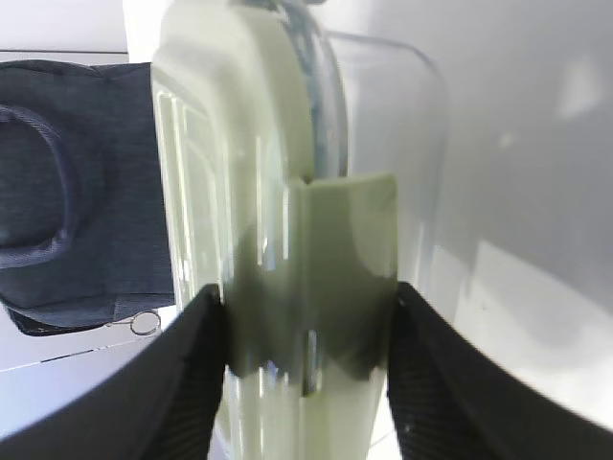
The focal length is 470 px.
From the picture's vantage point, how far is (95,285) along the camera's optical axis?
1.330 ft

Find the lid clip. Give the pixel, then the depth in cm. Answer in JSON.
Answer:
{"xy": [345, 278], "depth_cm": 9.4}

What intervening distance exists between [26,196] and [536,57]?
1.250ft

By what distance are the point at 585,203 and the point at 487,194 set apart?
0.027 meters

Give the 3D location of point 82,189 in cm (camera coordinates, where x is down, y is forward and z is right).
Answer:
(-1.8, 37.2, -17.7)

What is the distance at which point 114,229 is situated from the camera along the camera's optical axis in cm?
39.5

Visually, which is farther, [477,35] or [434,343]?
[477,35]

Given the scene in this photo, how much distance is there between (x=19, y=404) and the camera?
1164 millimetres

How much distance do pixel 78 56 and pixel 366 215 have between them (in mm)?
1179

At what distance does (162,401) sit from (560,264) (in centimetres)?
9.3

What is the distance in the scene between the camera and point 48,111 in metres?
0.381

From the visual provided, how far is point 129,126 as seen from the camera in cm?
40.9

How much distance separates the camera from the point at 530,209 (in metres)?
0.117

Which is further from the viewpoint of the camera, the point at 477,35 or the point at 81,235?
the point at 81,235

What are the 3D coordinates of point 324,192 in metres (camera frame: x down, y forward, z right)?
(-0.004, 0.086, 0.003)

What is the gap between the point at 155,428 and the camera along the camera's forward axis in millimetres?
62

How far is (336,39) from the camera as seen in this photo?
7.13 inches

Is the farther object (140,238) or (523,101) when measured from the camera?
(140,238)
